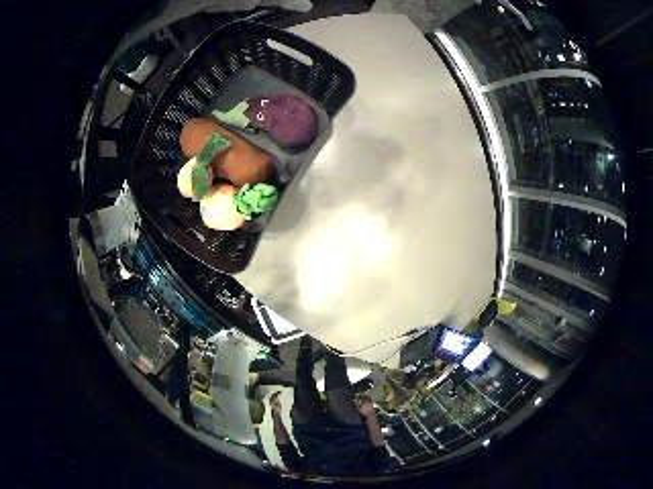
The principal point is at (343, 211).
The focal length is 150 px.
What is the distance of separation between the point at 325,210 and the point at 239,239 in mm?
192

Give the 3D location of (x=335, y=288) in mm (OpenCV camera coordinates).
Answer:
(-30, 232, 383)

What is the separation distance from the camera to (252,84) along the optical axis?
24.7 cm

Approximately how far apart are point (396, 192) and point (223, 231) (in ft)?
1.351

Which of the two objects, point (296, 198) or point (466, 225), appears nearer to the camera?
point (296, 198)

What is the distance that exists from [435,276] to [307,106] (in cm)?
66.4

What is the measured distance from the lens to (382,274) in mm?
420

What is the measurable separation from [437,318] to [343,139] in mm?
908

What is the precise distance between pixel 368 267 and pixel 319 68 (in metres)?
0.469

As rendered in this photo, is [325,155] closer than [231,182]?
No

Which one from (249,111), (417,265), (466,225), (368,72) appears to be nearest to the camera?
(249,111)

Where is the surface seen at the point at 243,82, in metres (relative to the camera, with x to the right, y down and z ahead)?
(-0.232, -0.274, 0.239)

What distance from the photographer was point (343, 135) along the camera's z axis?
33.2 centimetres

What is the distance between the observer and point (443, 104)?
397mm

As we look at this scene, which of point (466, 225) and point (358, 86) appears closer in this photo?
point (358, 86)

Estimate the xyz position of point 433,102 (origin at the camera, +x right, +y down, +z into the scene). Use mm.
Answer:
(276, -319, 385)

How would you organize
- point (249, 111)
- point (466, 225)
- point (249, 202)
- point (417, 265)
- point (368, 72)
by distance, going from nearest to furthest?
1. point (249, 202)
2. point (249, 111)
3. point (368, 72)
4. point (417, 265)
5. point (466, 225)

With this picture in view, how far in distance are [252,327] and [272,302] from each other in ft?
0.409

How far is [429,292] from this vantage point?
50.8 cm

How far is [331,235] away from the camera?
358 mm

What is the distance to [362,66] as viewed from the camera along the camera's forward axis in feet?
1.026

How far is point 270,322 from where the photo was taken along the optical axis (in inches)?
33.84

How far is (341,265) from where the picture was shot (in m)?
0.378
